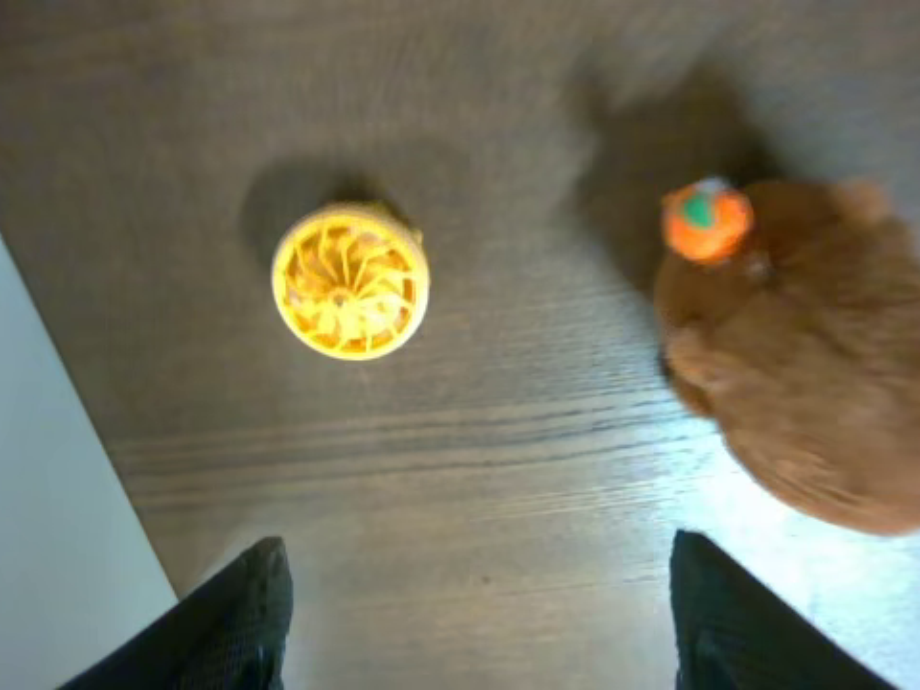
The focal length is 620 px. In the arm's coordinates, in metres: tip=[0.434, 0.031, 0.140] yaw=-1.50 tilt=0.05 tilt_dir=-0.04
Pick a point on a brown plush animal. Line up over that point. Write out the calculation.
Brown plush animal: pixel (863, 382)
Where the gripper would land: (464, 290)
Error right in the image ≈ 0.101 m
Error up in the image ≈ 0.001 m
Image right, in the arm's axes = (cos(yaw), sin(yaw)) = (cos(-1.50), sin(-1.50)) = (0.071, -0.997)
Image up, in the arm's axes = (-sin(yaw), cos(yaw)) = (0.997, 0.071)
Move = error right × image right + error up × image up = 0.101 × (0.071, -0.997) + 0.001 × (0.997, 0.071) = (0.008, -0.101) m
Target = tip + move = (0.434, 0.031) + (0.008, -0.101) = (0.442, -0.070) m
Distance to move = √(0.008² + (-0.101)²) = 0.101 m
Lined up before moving (within 0.02 m)? 0.101 ≥ 0.02, so no
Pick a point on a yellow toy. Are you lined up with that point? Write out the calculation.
Yellow toy: pixel (351, 276)
Where the gripper would land: (464, 290)
Error right in the image ≈ -0.036 m
Error up in the image ≈ 0.014 m
Image right, in the arm's axes = (cos(yaw), sin(yaw)) = (cos(-1.50), sin(-1.50)) = (0.071, -0.997)
Image up, in the arm's axes = (-sin(yaw), cos(yaw)) = (0.997, 0.071)
Move = error right × image right + error up × image up = -0.036 × (0.071, -0.997) + 0.014 × (0.997, 0.071) = (0.011, 0.037) m
Target = tip + move = (0.434, 0.031) + (0.011, 0.037) = (0.445, 0.068) m
Distance to move = √(0.011² + 0.037²) = 0.039 m
Lined up (within 0.02 m)? 0.039 ≥ 0.02, so no
